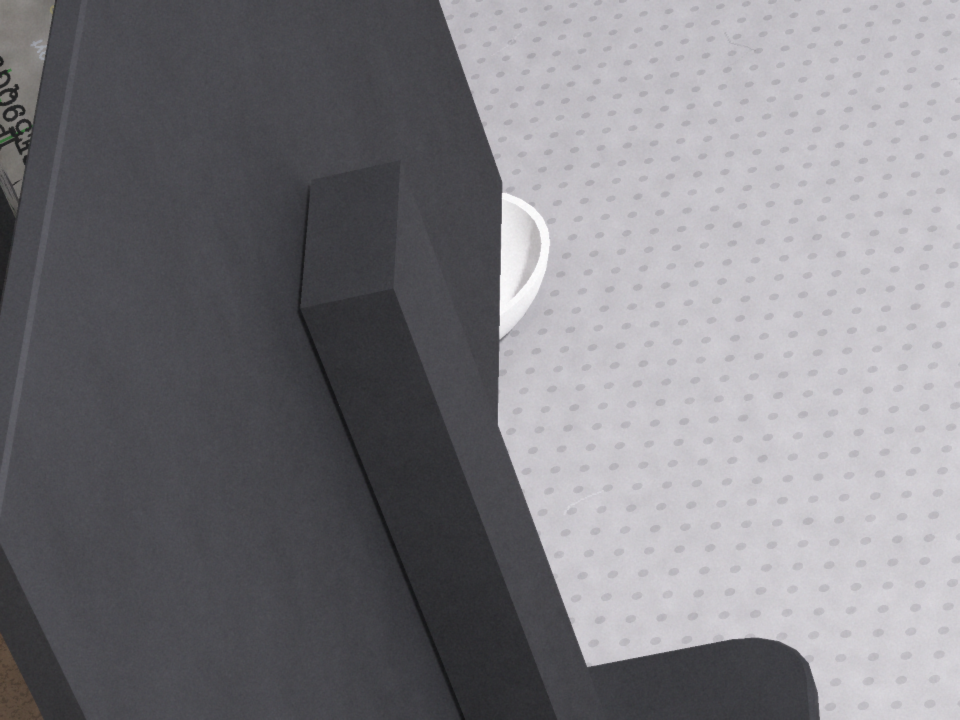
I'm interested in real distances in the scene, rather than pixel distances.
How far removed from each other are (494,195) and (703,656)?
177mm

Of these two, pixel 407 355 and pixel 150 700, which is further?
pixel 407 355

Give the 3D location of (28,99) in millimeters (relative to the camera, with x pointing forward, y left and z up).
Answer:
(1376, 163, 94)

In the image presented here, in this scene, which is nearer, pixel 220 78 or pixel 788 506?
pixel 220 78

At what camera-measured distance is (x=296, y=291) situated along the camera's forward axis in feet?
3.242

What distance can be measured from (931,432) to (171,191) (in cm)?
48.0

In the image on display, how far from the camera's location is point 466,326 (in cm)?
120.4

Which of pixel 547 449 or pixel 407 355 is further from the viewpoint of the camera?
pixel 547 449

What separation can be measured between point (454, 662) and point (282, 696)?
17.5 centimetres

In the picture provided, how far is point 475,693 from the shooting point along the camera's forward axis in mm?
1069

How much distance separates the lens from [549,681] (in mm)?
1075

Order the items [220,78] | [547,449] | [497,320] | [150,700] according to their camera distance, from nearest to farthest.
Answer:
[150,700] < [220,78] < [497,320] < [547,449]

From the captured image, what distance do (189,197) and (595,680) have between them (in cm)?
38.6

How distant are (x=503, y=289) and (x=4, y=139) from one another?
194 mm

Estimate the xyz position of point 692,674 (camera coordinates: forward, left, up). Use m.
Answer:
(1.234, -0.069, -0.101)

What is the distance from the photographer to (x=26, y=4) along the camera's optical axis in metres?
1.356

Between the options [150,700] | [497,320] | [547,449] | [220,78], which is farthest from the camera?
[547,449]

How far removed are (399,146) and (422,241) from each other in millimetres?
136

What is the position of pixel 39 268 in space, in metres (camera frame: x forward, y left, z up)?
(0.775, 0.089, 0.019)

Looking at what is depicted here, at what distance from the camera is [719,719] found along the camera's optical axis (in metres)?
1.215

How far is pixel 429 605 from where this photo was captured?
1.048m

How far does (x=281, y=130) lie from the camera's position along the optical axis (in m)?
1.009

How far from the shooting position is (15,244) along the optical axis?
0.783m
